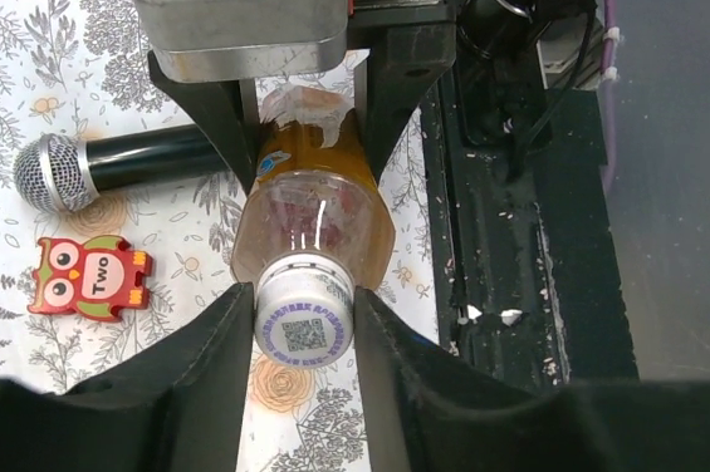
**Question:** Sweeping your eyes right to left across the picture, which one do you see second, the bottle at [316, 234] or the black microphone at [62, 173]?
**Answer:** the black microphone

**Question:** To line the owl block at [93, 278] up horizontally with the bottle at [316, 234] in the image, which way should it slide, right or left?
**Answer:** right

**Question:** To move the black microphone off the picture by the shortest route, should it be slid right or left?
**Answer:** left

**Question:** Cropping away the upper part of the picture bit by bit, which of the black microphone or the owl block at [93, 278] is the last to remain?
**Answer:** the owl block

